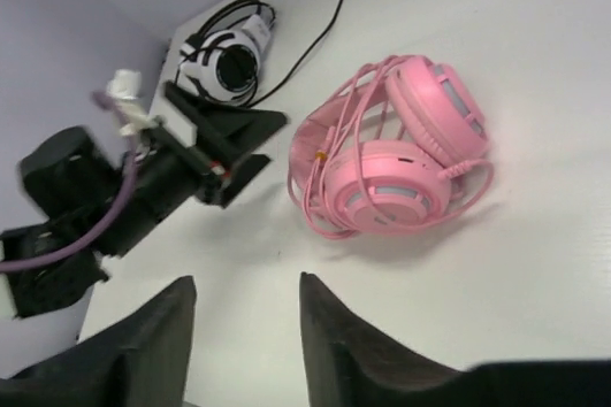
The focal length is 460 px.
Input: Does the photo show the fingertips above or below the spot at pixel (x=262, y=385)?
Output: In the photo, the fingertips are above the spot at pixel (x=262, y=385).
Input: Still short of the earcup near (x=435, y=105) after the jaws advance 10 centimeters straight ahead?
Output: Yes.
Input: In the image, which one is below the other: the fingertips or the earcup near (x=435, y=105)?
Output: The fingertips appear below the earcup near (x=435, y=105) in the image.
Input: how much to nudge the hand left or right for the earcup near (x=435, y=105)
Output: About 5 inches to the right, I think.
